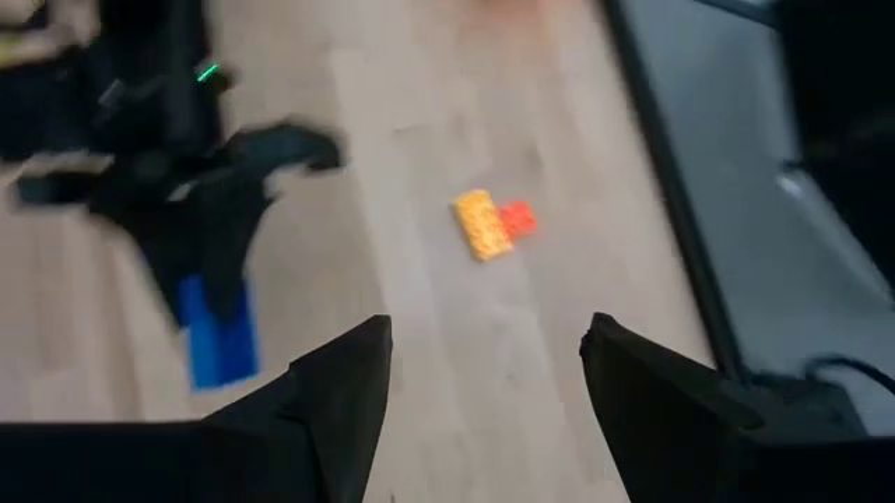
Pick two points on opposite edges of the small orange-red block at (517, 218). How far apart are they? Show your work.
Physical size: about 3.2 cm
Opposite edges: (512, 203), (524, 235)
Apparent size = sqrt((524 - 512)^2 + (235 - 203)^2) = 34 px
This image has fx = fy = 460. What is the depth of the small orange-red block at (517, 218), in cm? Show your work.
Depth = focal length * physical size / apparent size = 460 * 3.2 / 34 = 43.3 cm
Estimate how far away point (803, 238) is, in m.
1.335
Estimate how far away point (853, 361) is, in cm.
126.1
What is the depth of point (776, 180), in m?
1.358
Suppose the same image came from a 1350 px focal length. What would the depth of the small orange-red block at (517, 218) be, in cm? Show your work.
Depth = focal length * physical size / apparent size = 1350 * 3.2 / 34 = 127.1 cm
